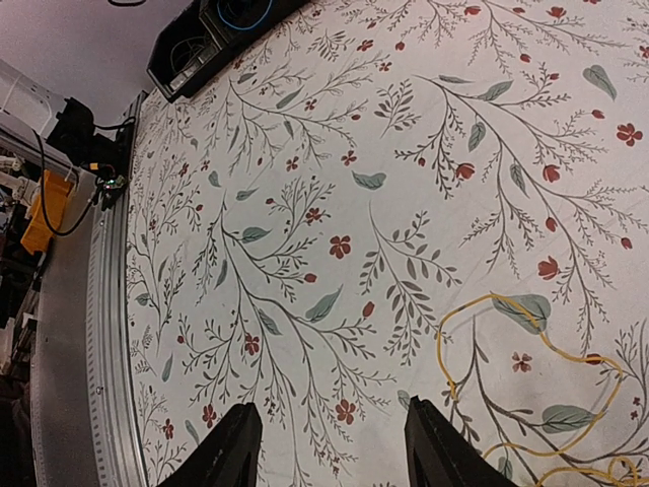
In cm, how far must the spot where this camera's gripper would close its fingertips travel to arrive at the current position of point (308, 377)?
11.9

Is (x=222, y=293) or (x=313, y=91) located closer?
(x=222, y=293)

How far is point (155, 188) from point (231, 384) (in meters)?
0.294

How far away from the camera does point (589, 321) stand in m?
0.132

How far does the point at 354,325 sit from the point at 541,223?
0.402ft

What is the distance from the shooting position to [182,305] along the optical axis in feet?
0.983

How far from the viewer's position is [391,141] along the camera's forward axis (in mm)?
234

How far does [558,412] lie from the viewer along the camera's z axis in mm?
126

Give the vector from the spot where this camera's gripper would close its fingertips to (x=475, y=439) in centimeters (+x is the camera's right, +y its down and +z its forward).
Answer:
(7.4, 4.7, 5.0)

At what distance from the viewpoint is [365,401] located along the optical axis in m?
0.182

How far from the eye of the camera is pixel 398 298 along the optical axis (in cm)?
19.4

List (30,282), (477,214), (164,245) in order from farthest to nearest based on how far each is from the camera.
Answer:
1. (30,282)
2. (164,245)
3. (477,214)

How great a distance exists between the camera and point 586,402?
4.71 inches

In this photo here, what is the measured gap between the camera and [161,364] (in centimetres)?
29.1

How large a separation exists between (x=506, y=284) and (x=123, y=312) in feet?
1.316

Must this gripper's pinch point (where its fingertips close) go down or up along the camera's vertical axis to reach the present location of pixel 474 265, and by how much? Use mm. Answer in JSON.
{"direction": "up", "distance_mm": 39}

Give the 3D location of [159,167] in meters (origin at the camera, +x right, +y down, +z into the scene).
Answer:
(-0.228, -0.101, 0.432)

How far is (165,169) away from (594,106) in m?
0.457

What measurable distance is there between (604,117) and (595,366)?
0.144 m

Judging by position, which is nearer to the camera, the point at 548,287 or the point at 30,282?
the point at 548,287

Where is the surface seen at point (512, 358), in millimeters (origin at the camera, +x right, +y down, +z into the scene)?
(93, 58, 148)

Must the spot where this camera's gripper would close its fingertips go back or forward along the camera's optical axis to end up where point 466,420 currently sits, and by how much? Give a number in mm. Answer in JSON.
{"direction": "forward", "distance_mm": 56}

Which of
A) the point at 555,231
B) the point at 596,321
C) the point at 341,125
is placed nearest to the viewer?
the point at 596,321

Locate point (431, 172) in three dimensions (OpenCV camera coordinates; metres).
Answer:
(0.067, -0.043, 0.209)

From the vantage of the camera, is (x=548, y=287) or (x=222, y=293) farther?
(x=222, y=293)

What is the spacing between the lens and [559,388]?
13.0 cm

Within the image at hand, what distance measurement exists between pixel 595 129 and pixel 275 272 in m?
0.237
